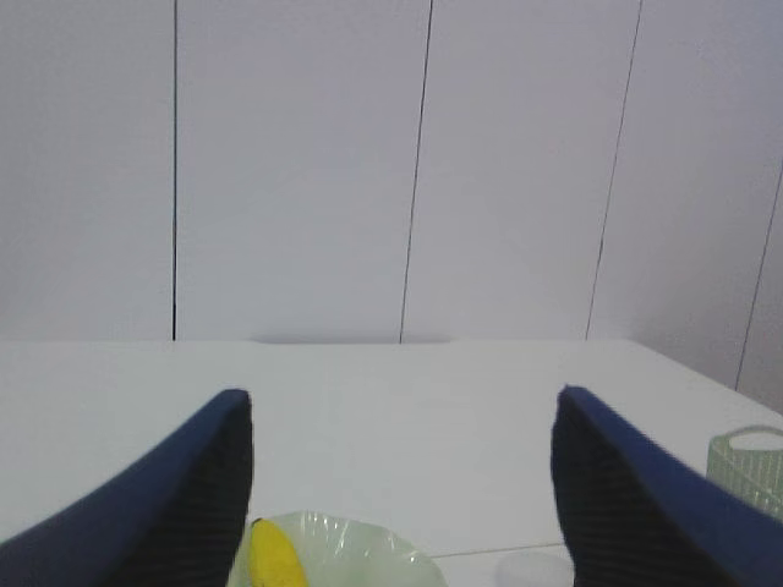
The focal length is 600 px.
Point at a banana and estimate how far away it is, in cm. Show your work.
Pixel: (275, 557)
Edges: (248, 552), (296, 552)
Apparent size = 296 − 248 = 48 px
Real size ≈ 3.5 cm
Depth = focal length × real size ÷ apparent size = 600 × 3.5 ÷ 48 = 43.8 cm
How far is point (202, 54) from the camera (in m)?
0.92
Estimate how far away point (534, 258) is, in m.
1.16
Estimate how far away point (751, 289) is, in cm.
131.8
